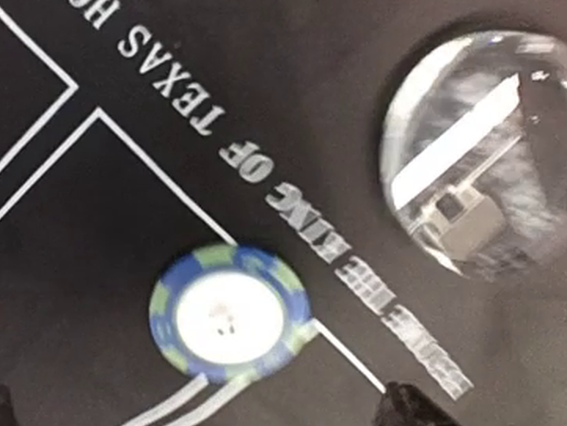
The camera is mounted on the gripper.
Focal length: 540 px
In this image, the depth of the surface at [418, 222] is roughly 0.127 metres.
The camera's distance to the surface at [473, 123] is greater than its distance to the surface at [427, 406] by 0.029 metres.
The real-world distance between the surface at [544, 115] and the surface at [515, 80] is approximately 0.013 metres.
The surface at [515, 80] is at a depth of 0.118 metres.
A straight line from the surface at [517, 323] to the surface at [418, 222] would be 0.049 metres long.
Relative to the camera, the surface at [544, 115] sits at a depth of 0.122 metres.
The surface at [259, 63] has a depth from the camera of 0.111 metres.
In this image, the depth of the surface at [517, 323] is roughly 0.144 metres.
